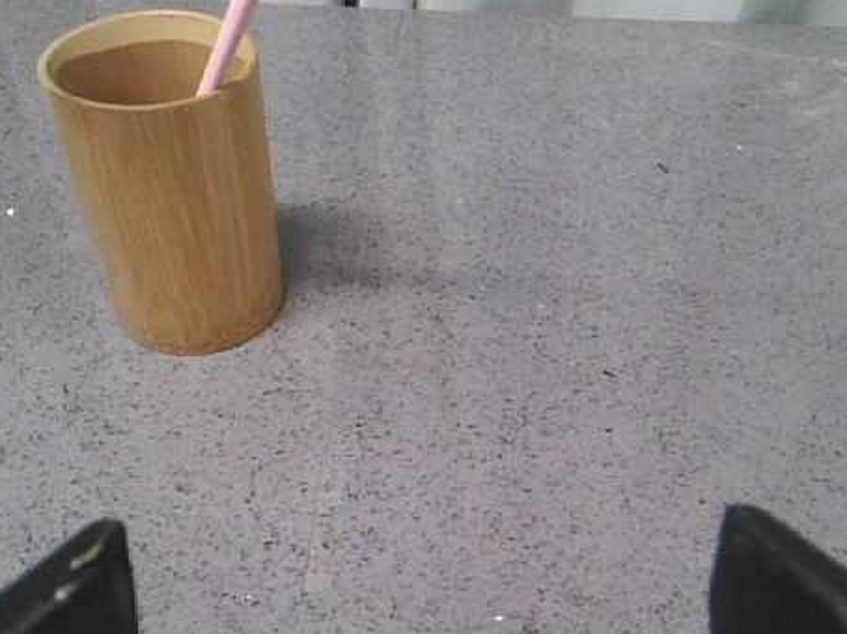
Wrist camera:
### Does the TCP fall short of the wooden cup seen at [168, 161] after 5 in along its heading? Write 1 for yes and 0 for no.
1

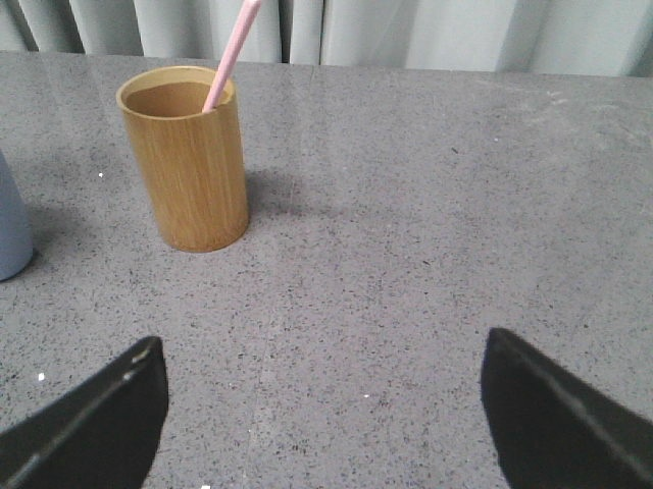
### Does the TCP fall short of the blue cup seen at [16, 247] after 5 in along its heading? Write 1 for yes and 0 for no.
1

